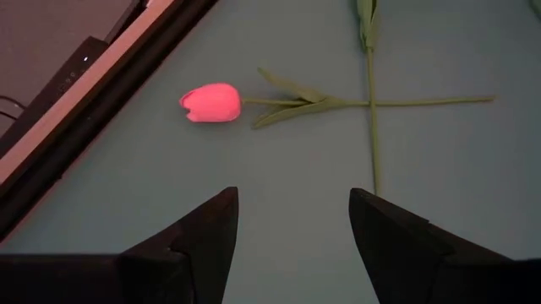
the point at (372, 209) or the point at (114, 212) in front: The point at (372, 209)
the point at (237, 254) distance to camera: 9.8 inches
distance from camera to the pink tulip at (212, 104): 9.0 inches
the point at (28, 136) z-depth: 8.4 inches
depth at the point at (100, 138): 9.1 inches
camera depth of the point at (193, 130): 9.7 inches
